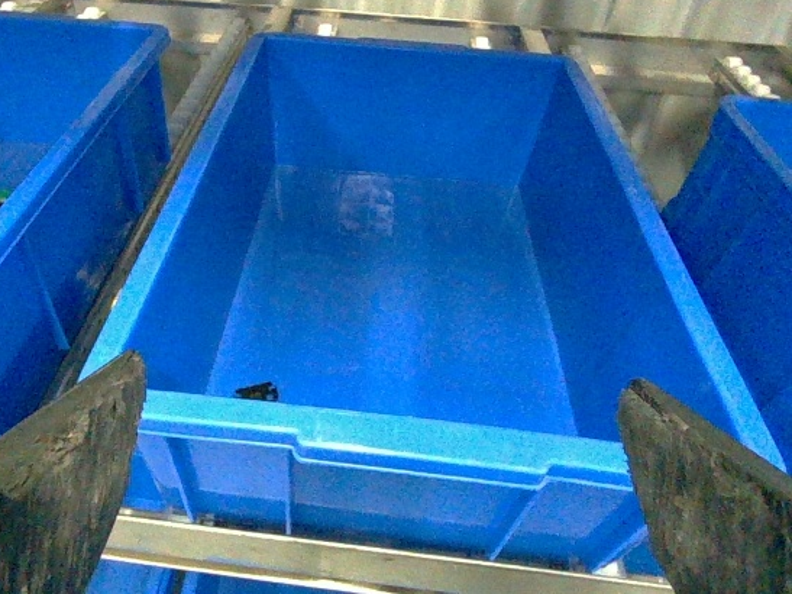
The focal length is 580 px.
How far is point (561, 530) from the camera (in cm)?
35.2
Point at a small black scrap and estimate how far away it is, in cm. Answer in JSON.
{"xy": [268, 387], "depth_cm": 48.7}
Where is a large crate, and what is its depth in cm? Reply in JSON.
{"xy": [413, 238], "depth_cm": 66.9}
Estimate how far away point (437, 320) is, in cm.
57.1
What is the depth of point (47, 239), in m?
0.428
